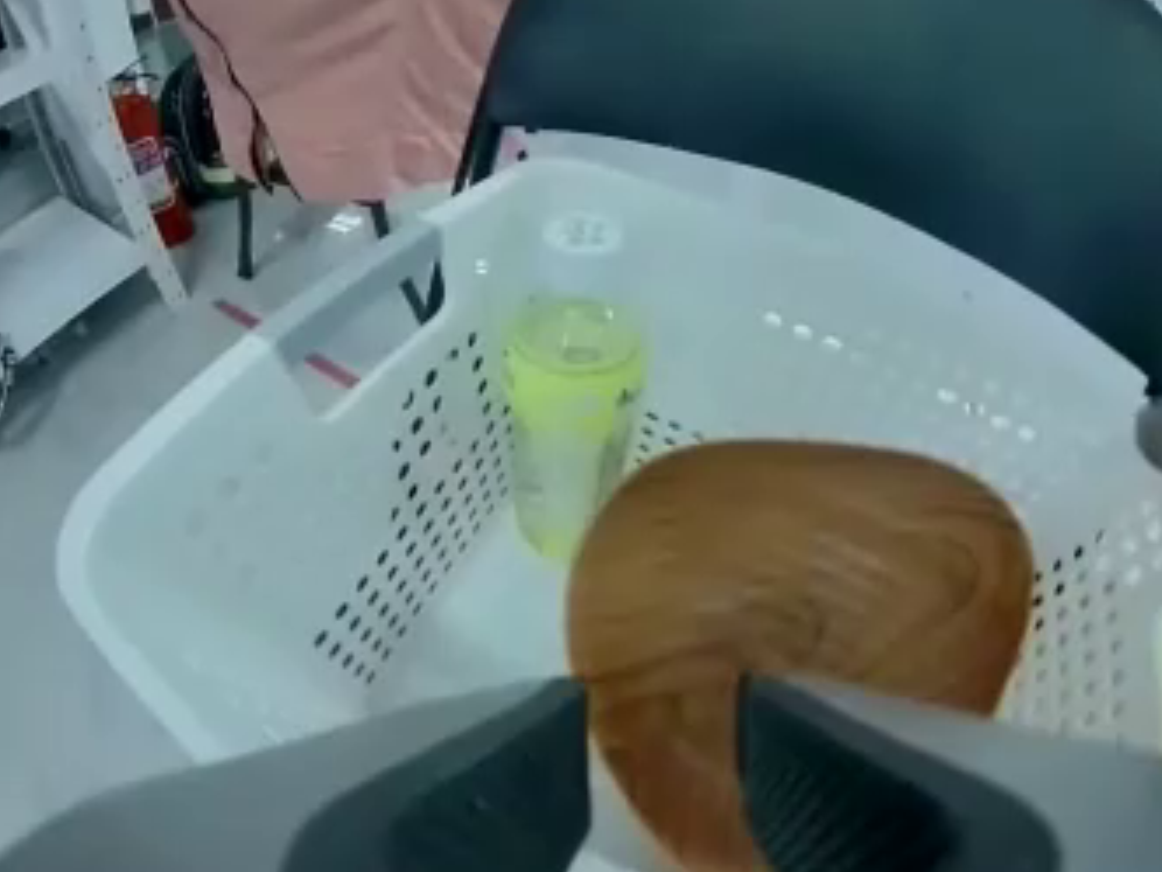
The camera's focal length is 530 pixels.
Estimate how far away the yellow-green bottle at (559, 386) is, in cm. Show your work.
Actual size ≈ 5.4 cm
Edges: (509, 386), (642, 386)
Size in the image = 642 − 509 = 133 px
Distance from the camera = focal length × actual size / size in the image = 530 × 5.4 / 133 = 21.5 cm
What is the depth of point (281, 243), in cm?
111.6
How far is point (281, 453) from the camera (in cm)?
15.0
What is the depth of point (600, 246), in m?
0.18
